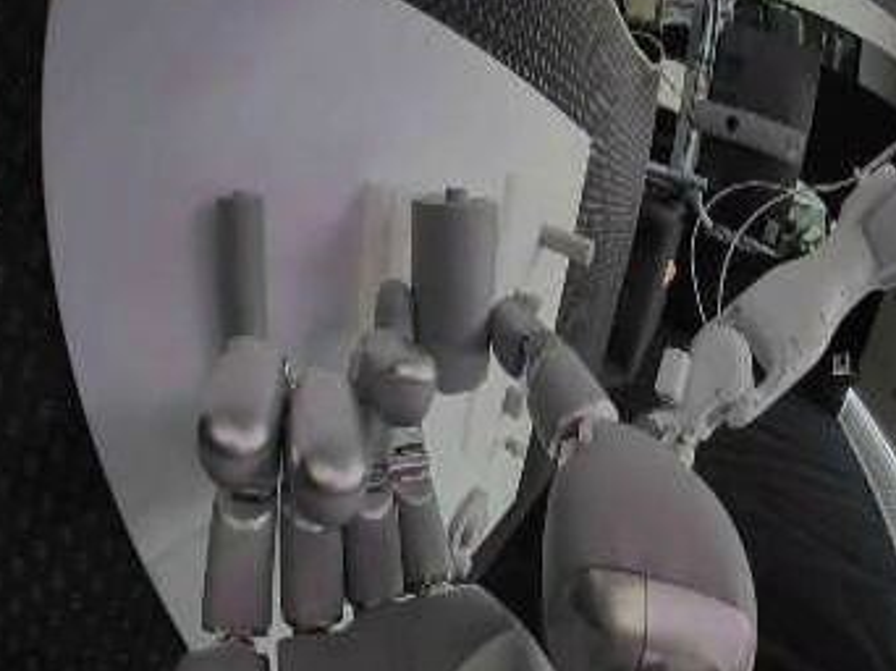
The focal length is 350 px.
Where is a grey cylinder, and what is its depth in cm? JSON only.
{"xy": [457, 231], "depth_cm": 12.3}
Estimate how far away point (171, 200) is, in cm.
7.6
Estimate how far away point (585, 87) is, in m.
0.263
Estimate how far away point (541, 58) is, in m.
0.199
